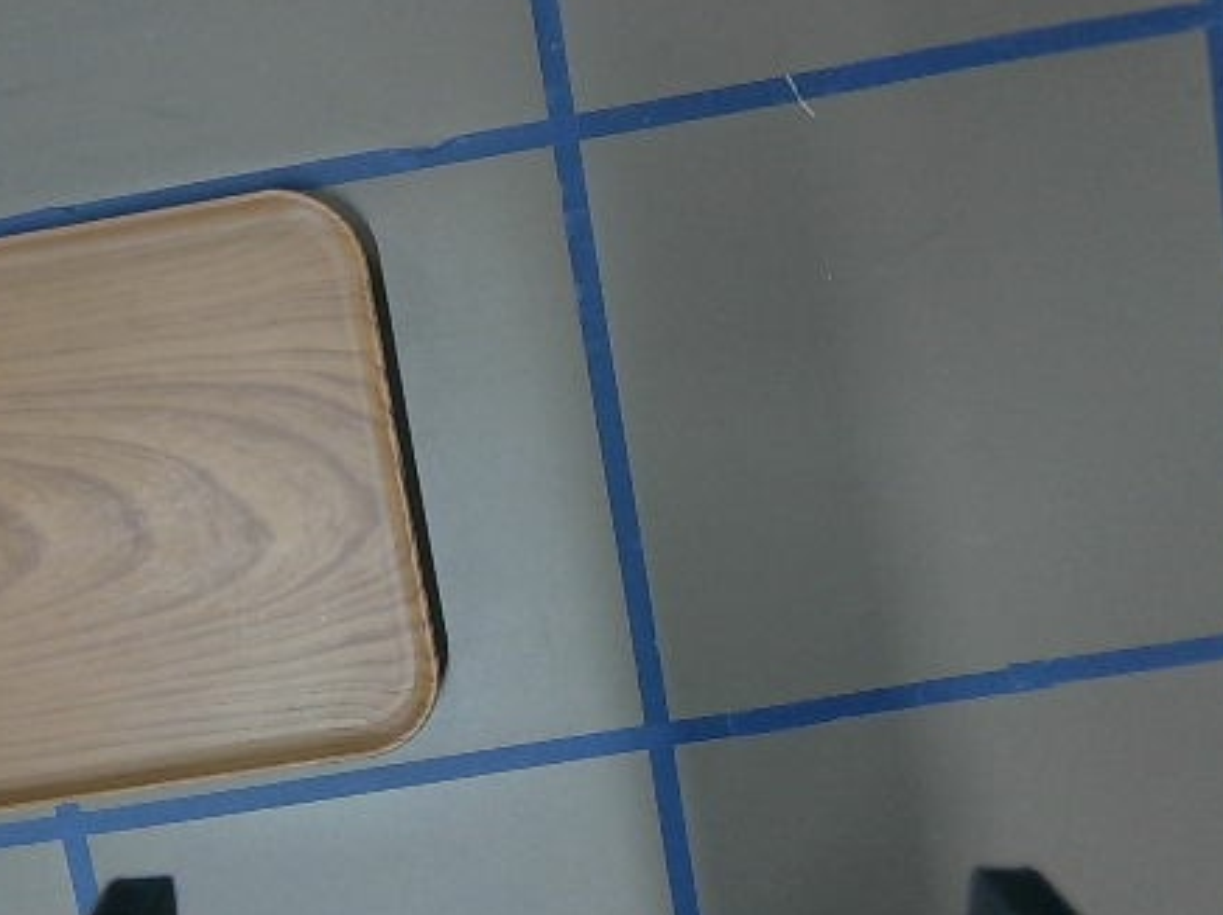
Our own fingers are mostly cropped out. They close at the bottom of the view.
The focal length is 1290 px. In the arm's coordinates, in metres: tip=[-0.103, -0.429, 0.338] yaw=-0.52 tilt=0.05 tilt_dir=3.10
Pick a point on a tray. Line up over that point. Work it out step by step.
Tray: pixel (23, 519)
Where the gripper would land: (535, 474)
Offset right in the picture: about -0.202 m
Offset up in the picture: about -0.018 m
Picture right, in the arm's axes = (cos(yaw), sin(yaw)) = (cos(-0.52), sin(-0.52)) = (0.868, -0.497)
Picture up, in the arm's axes = (-sin(yaw), cos(yaw)) = (0.497, 0.868)
Move = offset right * picture right + offset up * picture up = -0.202 * (0.868, -0.497) + (-0.018) * (0.497, 0.868) = (-0.184, 0.085) m
New position = tip + move = (-0.103, -0.429) + (-0.184, 0.085) = (-0.287, -0.344) m
Length of the move = sqrt((-0.184)^2 + 0.085^2) = 0.203 m
Already lined up (within 0.02 m)? 0.203 >= 0.02, so no
